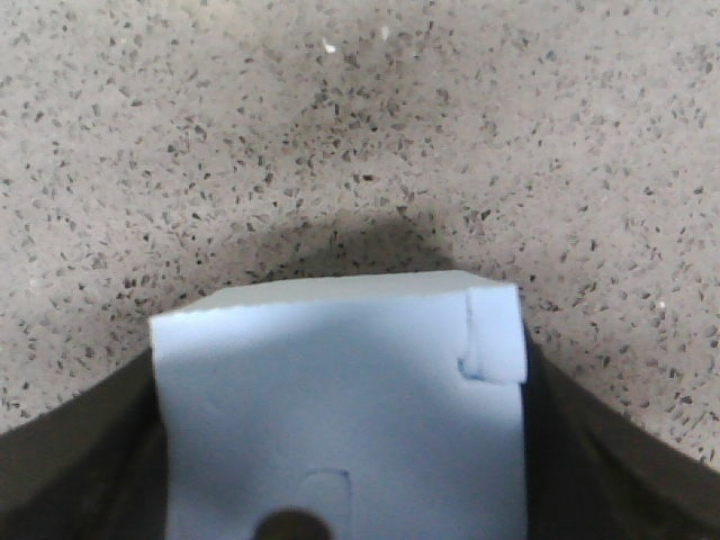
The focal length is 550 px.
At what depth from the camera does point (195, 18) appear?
150 mm

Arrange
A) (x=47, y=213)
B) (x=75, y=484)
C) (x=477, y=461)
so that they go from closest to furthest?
(x=75, y=484)
(x=477, y=461)
(x=47, y=213)

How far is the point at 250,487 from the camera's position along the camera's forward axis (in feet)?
0.284

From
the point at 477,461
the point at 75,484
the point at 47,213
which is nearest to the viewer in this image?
the point at 75,484

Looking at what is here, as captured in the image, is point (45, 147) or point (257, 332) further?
point (45, 147)

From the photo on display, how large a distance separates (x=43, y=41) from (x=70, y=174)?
3.7 centimetres

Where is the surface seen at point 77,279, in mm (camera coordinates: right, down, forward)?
(-76, 9, 148)

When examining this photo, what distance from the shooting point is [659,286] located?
15.2cm

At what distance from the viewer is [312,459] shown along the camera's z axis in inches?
3.41

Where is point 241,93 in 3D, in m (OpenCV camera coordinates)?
(-0.032, -0.041, 0.150)

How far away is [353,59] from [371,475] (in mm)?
108

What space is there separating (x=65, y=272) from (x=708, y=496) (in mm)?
147

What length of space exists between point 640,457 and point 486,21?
0.391ft

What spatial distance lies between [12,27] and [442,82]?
0.117 meters

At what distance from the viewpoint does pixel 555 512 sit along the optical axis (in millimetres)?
86

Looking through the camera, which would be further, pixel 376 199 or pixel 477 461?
pixel 376 199

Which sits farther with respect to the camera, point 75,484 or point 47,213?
point 47,213

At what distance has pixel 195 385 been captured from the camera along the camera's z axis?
0.087 meters

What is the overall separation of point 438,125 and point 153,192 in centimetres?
7.9

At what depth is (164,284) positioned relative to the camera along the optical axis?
149 millimetres

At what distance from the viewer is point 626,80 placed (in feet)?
0.502

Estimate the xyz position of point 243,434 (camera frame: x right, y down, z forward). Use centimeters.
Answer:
(-1.8, 3.0, 8.7)

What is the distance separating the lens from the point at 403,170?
0.496ft
